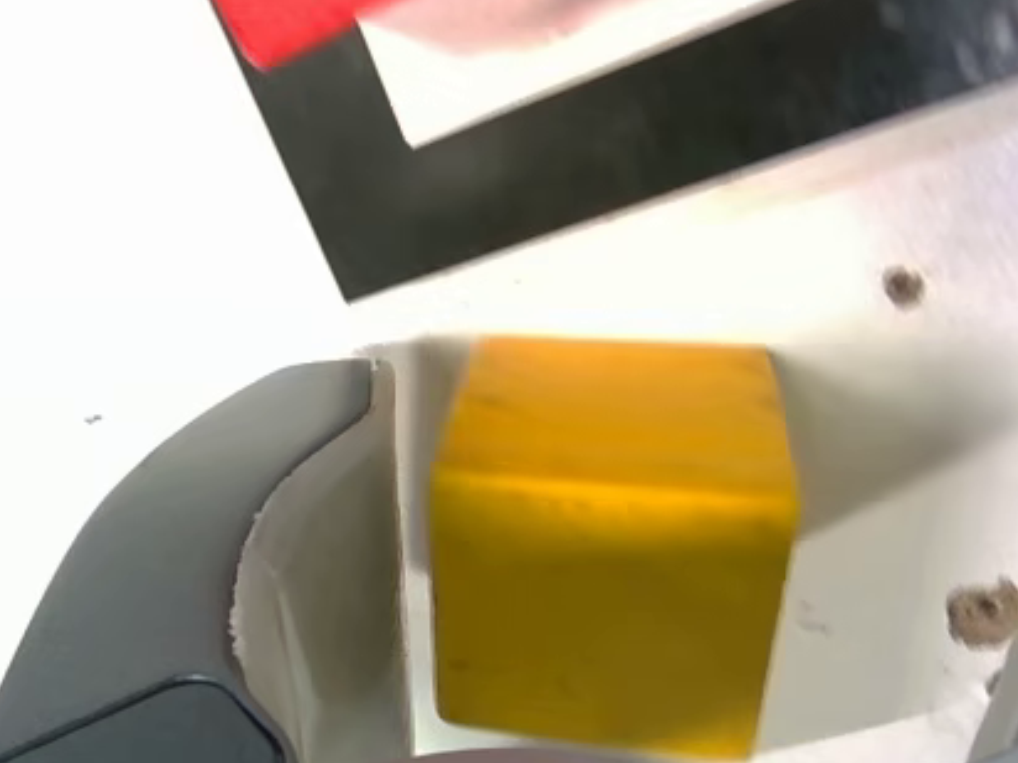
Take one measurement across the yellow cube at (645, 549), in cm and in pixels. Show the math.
Actual span ≈ 3.9 cm
Edges: (431, 540), (786, 555)
Span in the image = √((786 − 431)² + (555 − 540)²) = 355 px
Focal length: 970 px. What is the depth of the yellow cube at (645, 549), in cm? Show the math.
Depth = focal length × actual span ÷ span in the image = 970 × 3.9 ÷ 355 = 10.7 cm
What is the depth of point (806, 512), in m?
0.145
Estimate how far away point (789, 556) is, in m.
0.104
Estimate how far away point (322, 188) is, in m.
0.138
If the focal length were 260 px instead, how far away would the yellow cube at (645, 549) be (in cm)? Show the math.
Depth = focal length × actual span ÷ span in the image = 260 × 3.9 ÷ 355 = 2.9 cm
